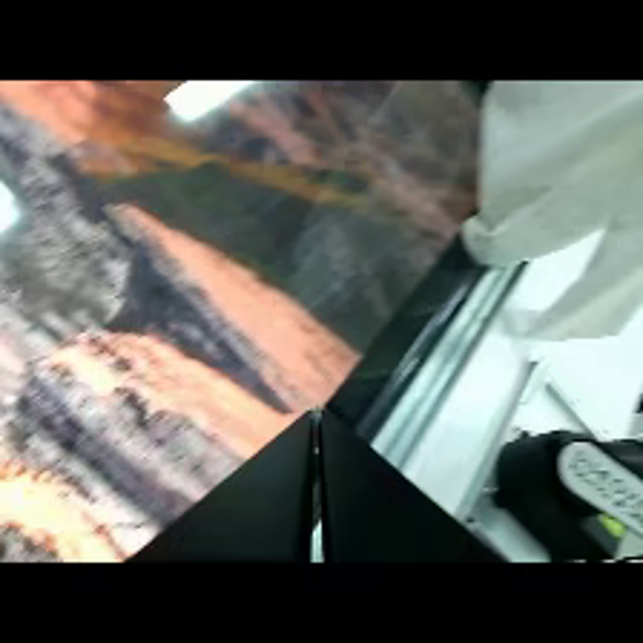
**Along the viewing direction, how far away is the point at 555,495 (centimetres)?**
68.2

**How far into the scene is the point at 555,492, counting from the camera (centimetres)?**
68.1

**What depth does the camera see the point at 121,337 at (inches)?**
23.6

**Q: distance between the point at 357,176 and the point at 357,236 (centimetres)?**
8.4

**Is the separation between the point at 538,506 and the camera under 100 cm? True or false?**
true

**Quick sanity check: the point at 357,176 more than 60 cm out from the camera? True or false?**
true

